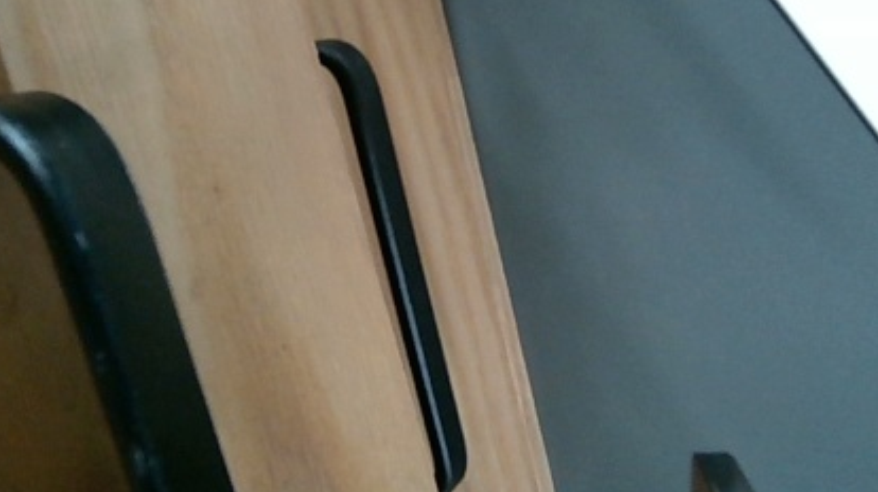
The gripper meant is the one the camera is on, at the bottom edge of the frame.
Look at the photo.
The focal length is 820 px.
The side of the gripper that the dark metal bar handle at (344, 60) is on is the left.
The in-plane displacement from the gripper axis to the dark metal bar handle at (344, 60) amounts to 3.9 cm left and 7.9 cm up.
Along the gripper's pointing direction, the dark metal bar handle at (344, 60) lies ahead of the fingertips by 11.8 cm.
